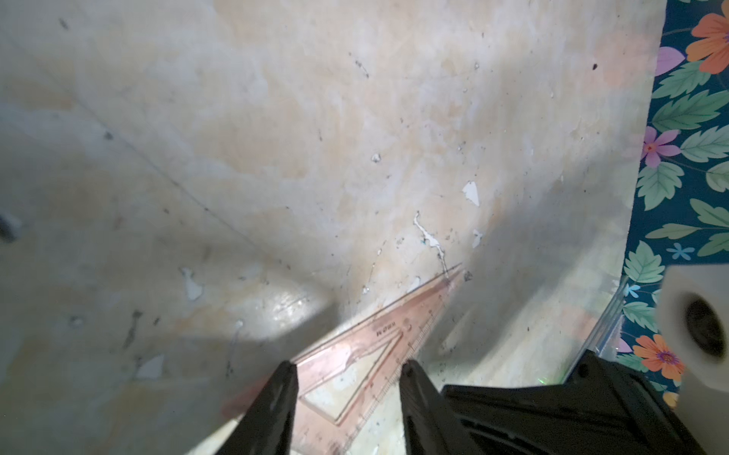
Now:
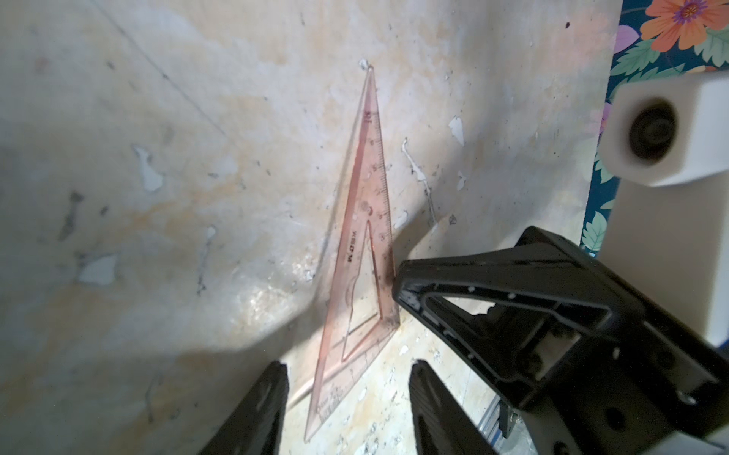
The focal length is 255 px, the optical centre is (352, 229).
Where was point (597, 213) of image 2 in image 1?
[641, 242]
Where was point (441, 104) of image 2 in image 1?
[453, 174]
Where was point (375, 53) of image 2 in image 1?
[387, 146]
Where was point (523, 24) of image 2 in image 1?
[542, 79]
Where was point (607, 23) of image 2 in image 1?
[645, 50]
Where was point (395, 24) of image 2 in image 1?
[406, 116]
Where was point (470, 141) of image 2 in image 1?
[486, 200]
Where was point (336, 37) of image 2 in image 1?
[351, 142]
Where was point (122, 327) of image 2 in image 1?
[166, 410]
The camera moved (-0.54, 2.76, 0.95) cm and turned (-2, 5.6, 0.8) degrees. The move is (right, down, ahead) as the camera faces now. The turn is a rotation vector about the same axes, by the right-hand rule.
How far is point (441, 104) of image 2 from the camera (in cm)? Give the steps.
Same point in image 1: (453, 174)
Lens distortion: small, but non-square pixels can throw off triangulation
Estimated depth ≈ 13.3 cm
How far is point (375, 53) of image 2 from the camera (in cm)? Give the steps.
Same point in image 1: (387, 146)
Lens distortion: small, but non-square pixels can throw off triangulation
Estimated depth ≈ 10.1 cm
